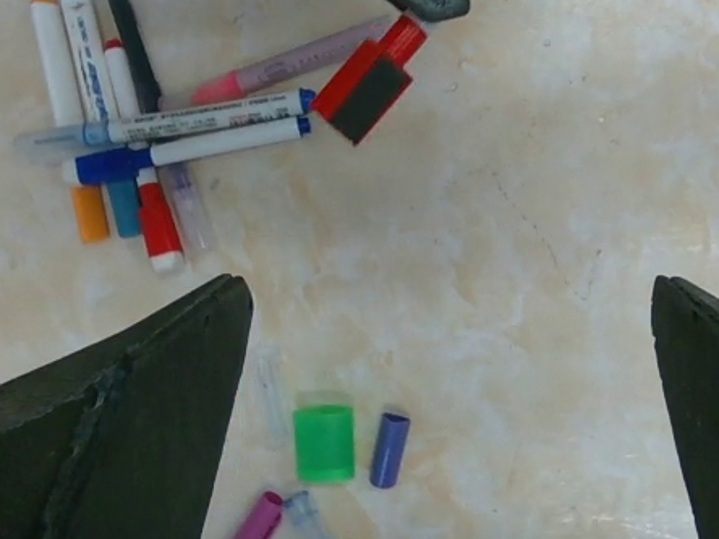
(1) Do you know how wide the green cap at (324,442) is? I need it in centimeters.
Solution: 2.6
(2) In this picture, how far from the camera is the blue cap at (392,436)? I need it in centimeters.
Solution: 30.3
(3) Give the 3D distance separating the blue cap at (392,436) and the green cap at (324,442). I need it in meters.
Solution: 0.030
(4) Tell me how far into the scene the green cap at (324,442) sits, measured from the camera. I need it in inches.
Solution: 11.9
